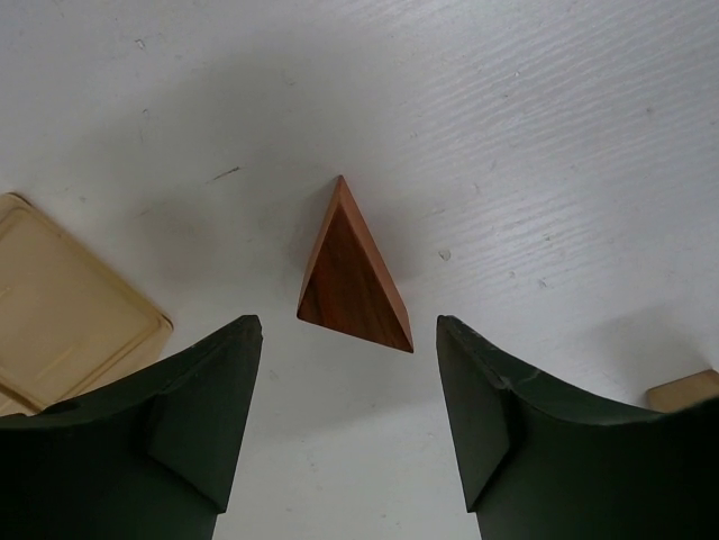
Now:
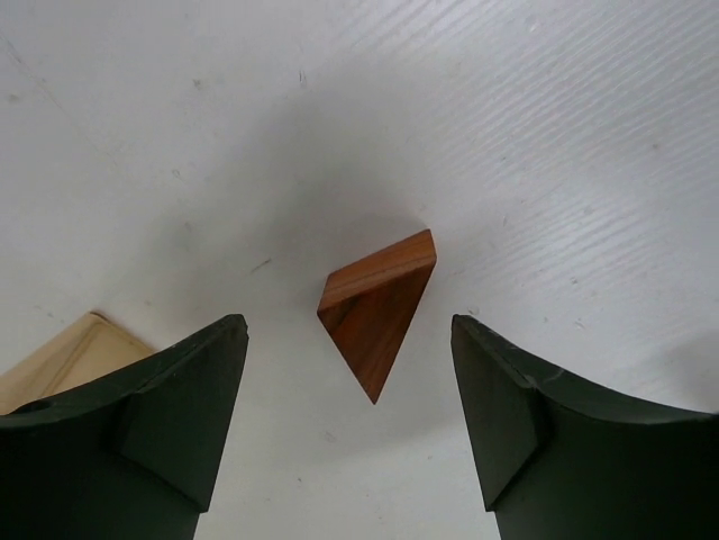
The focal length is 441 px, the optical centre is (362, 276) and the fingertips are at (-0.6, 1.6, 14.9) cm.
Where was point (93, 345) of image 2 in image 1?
[13, 233]
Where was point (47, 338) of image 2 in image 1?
out of view
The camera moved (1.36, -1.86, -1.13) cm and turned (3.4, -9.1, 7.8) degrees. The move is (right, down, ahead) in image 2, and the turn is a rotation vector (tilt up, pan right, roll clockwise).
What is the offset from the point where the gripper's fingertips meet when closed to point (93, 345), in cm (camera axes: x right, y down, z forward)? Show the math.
In image 1: (13, 233)
Lens distortion: small
Corrected for the turn = (13, 233) rotated by (-3.4, 9.1, -7.8) degrees = (114, 301)
Parallax in y = 301 - 345 = -44 px
Pixels from centre = 301 - 276 = 25 px
Depth = (focal length × move down - pixels from centre × move ahead) / parallax = (441 × (-1.86) - 25 × (-1.13)) / (-44) = (-820.26 - (-28.25)) / (-44) = -792.01 / (-44) = 18.0 cm
Right of the camera = (x - centre x) × depth / focal length = (93 - 362) × 18.0 / 441 = -11.0 cm
Down from the camera = (y - centre y) × depth / focal length = (345 - 276) × 18.0 / 441 = 2.8 cm
From the fingertips = (right, down, depth) - fingertips = (-11.0, 2.8, 18.0) - (-0.6, 1.6, 14.9) = (-10.4, 1.2, 3.1) cm
Between the fingers? no
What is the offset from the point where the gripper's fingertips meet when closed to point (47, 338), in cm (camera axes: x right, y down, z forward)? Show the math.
In image 1: out of view, so can't triangulate
Depth by eye ≈ 19.0 cm
Right of the camera ≈ -13.8 cm
Down from the camera ≈ 2.7 cm
From the fingertips = (right, down, depth) - fingertips = (-13.8, 2.7, 19.0) - (-0.6, 1.6, 14.9) = (-13.2, 1.1, 4.1) cm
Between the fingers? no
